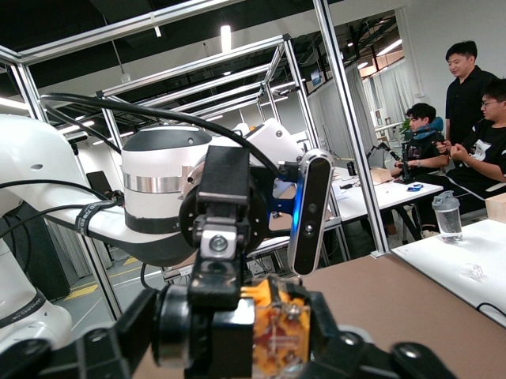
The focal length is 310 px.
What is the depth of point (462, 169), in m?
2.386
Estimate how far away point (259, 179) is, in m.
0.238
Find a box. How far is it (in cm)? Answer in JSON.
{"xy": [494, 212], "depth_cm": 130.0}
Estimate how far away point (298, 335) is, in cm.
13.1
